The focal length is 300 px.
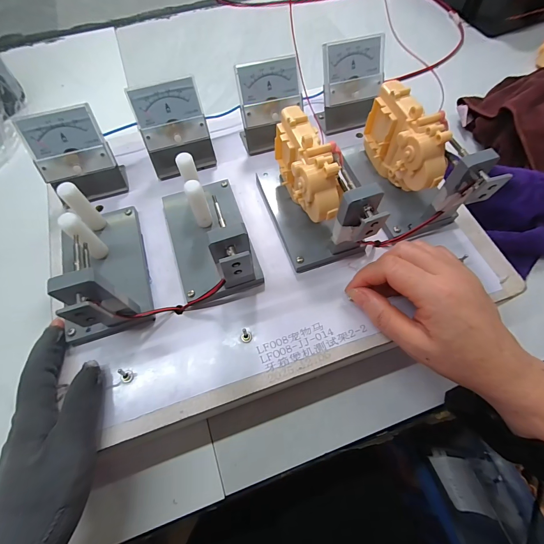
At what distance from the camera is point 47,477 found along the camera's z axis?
0.187m

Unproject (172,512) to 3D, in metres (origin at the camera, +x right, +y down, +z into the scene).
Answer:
(-0.084, 0.203, 0.257)

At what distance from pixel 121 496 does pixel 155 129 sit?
332mm

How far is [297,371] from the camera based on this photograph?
239mm

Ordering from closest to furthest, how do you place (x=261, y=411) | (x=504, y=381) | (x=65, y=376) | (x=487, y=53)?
(x=504, y=381) → (x=65, y=376) → (x=261, y=411) → (x=487, y=53)

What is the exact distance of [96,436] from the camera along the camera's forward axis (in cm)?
21.6

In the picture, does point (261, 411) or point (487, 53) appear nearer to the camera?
point (261, 411)

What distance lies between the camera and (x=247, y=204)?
310 millimetres

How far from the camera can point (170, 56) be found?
53.4cm

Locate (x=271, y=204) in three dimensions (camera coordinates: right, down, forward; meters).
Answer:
(0.000, -0.067, 0.305)

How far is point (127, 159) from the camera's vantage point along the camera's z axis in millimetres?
338

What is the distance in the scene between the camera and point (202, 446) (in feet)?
0.917

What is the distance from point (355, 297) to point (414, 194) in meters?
0.130

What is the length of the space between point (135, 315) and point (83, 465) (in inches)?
4.05

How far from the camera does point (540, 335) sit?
1.050 ft

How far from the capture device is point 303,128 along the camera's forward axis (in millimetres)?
248

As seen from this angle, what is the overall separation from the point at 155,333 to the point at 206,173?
0.577 ft

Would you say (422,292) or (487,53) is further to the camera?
(487,53)

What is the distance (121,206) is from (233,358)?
196 millimetres

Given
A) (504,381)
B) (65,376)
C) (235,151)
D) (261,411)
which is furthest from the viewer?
(235,151)

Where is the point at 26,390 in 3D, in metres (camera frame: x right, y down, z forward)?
(-0.176, 0.084, 0.217)

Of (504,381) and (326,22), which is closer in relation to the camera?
(504,381)

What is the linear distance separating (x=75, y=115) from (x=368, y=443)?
1.306 feet
